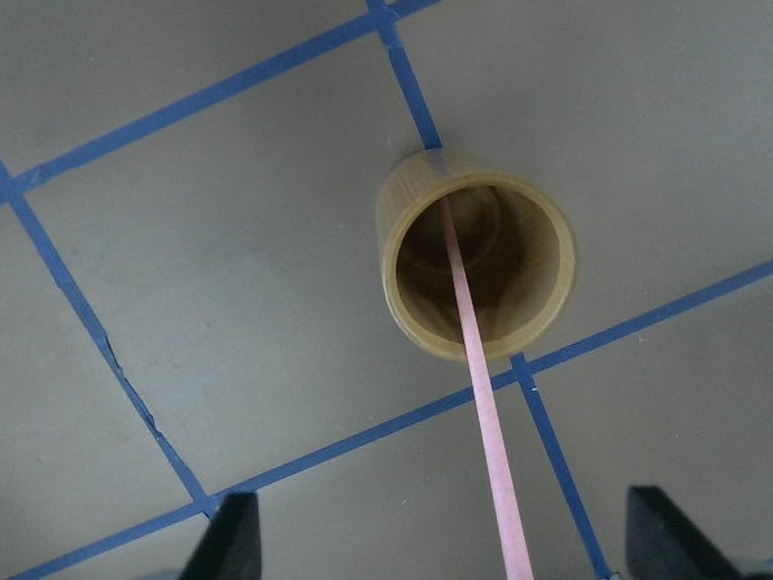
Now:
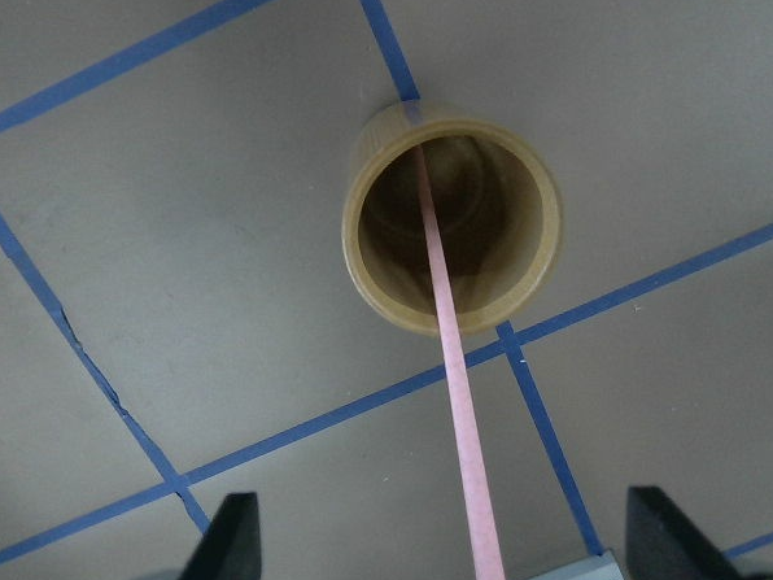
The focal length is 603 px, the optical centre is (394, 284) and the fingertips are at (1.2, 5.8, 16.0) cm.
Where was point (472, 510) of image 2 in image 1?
[502, 514]
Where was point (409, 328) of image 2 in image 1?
[439, 355]
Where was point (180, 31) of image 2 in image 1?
[228, 86]
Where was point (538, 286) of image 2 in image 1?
[556, 317]
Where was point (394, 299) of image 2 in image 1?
[426, 328]
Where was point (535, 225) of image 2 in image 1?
[552, 263]
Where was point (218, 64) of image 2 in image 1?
[260, 115]
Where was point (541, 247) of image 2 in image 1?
[557, 283]
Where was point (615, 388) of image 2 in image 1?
[621, 416]
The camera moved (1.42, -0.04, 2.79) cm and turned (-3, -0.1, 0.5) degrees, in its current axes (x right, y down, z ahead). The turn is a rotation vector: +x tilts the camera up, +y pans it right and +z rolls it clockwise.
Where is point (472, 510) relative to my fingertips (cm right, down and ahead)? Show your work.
Same point in image 1: (502, 514)
Lens distortion: small
With the camera's turn undone = (502, 514) rotated by (3, 0.1, -0.5) degrees = (503, 478)
Disparity in y = 478 - 510 = -32 px
Pixels from centre = 478 - 284 = 194 px
Depth = (focal length * move down - pixels from centre * move ahead) / disparity = (603 * (-0.04) - 194 * 2.79) / (-32) = (-24.12 - 541.26) / (-32) = -565.38 / (-32) = 17.7 cm
Right of the camera = (x - centre x) * depth / focal length = (472 - 394) * 17.7 / 603 = 2.3 cm
Down from the camera = (y - centre y) * depth / focal length = (510 - 284) * 17.7 / 603 = 6.6 cm
Offset = (right, down, depth) - fingertips = (2.3, 6.6, 17.7) - (1.2, 5.8, 16.0) = (1.1, 0.8, 1.7) cm
If I closed now, would that point be between the fingertips? no
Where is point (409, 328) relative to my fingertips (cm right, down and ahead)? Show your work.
Same point in image 1: (439, 355)
Lens distortion: small
With the camera's turn undone = (439, 355) rotated by (3, 0.1, -0.5) degrees = (440, 323)
Disparity in x = 440 - 409 = 31 px
Pixels from centre = 440 - 394 = 46 px
Depth = (focal length * move right - pixels from centre * move ahead) / disparity = (603 * 1.42 - 46 * 2.79) / 31 = (856.26 - 128.34) / 31 = 727.92 / 31 = 23.5 cm
Right of the camera = (x - centre x) * depth / focal length = (409 - 394) * 23.5 / 603 = 0.6 cm
Down from the camera = (y - centre y) * depth / focal length = (328 - 284) * 23.5 / 603 = 1.7 cm
Offset = (right, down, depth) - fingertips = (0.6, 1.7, 23.5) - (1.2, 5.8, 16.0) = (-0.6, -4.1, 7.5) cm
If I closed now, would that point be between the fingertips? no
